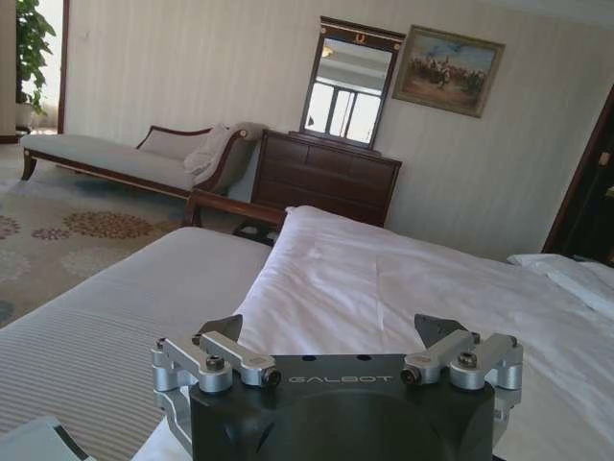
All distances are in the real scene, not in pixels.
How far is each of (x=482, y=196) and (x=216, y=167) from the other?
2.38 meters

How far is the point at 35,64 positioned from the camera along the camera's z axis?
395.4 cm

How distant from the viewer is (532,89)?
3198 millimetres

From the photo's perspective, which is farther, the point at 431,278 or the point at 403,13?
the point at 403,13

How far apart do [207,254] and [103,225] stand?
1.62 meters

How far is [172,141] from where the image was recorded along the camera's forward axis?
3529 millimetres

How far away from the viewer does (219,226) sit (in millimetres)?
3162

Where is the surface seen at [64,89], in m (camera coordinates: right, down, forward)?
(-2.348, -1.402, 3.625)

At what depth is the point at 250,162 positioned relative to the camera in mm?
3479

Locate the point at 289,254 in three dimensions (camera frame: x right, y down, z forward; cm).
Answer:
(-5.5, 6.0, 112.6)

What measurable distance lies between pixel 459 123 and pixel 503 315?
2740 mm

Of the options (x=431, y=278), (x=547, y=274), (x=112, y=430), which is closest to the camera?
(x=112, y=430)

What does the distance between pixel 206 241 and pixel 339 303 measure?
818mm

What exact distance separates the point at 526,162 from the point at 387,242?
8.549 feet

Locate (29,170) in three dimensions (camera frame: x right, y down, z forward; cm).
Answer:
(-233.1, -53.8, 313.9)

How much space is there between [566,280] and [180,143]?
3177 mm

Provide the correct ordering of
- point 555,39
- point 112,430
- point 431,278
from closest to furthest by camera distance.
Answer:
1. point 112,430
2. point 431,278
3. point 555,39

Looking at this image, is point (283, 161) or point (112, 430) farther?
point (283, 161)

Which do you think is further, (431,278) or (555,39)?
(555,39)

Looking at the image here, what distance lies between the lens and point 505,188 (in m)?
3.43

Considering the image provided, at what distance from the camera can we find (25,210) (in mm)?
2545

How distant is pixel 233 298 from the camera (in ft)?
3.75

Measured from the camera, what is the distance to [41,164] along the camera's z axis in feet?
12.11
